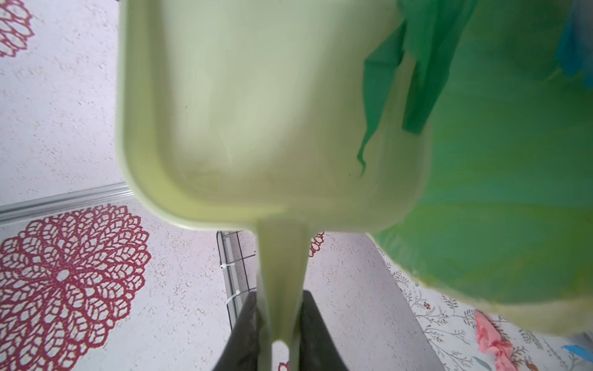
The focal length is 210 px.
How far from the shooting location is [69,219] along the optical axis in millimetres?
569

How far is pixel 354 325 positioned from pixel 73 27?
30.08 inches

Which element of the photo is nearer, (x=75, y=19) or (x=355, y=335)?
(x=75, y=19)

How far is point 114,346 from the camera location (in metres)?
0.432

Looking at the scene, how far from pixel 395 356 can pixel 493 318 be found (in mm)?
245

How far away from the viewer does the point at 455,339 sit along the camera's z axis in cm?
36.4

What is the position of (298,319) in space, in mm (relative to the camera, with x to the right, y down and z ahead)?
(7, 48, 79)

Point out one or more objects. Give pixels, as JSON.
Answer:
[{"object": "pale green dustpan", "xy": [256, 112]}, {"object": "green paper scrap", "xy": [384, 96]}]

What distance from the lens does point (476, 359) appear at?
0.337 m

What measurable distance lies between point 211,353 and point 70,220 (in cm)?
50.6

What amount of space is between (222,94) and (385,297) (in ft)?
2.010

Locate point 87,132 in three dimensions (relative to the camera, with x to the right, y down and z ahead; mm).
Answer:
(-429, -110, 468)

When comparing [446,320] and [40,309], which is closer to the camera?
[446,320]

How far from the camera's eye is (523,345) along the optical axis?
275mm

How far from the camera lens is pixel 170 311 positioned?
18.62 inches

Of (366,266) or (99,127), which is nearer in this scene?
(99,127)

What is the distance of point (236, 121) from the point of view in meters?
0.085

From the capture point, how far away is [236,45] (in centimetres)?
7.9
